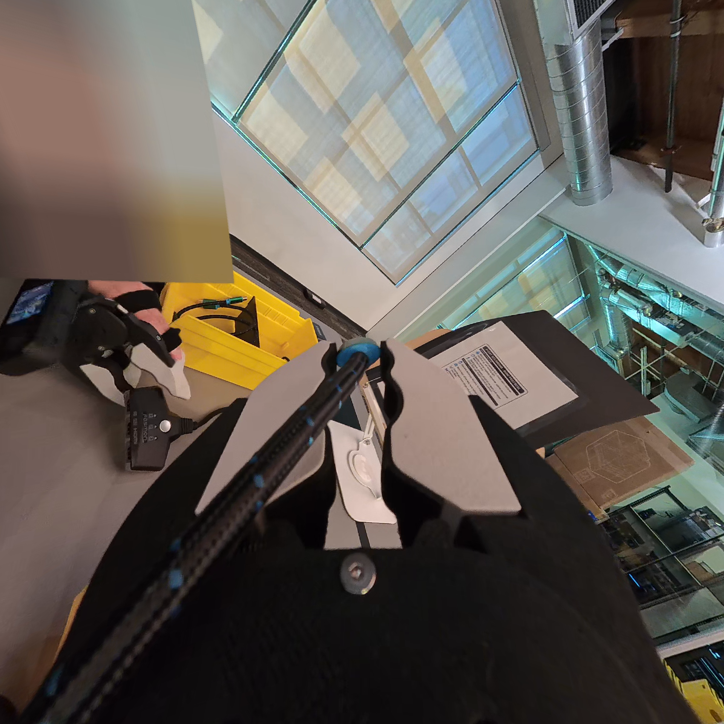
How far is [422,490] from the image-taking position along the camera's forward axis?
6.8 cm

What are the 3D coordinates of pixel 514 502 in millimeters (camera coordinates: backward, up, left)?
(-65, -30, -33)

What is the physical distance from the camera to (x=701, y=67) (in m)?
2.197

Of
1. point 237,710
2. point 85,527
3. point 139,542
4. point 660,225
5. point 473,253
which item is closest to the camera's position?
point 237,710

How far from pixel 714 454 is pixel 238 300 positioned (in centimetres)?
732.8

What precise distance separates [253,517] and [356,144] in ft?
10.770

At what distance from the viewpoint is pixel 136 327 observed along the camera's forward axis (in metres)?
0.325

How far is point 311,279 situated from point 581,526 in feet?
11.550

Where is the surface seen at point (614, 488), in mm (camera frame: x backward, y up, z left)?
(-2386, -994, -1986)

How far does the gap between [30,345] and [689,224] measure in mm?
3695

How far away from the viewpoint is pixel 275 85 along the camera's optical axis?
227.3cm

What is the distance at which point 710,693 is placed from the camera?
126.76 inches

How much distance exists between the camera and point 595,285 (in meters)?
4.784

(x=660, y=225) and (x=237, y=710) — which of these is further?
(x=660, y=225)

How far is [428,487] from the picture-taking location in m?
0.068

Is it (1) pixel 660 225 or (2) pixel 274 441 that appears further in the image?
(1) pixel 660 225

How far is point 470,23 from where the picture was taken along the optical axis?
238.1cm
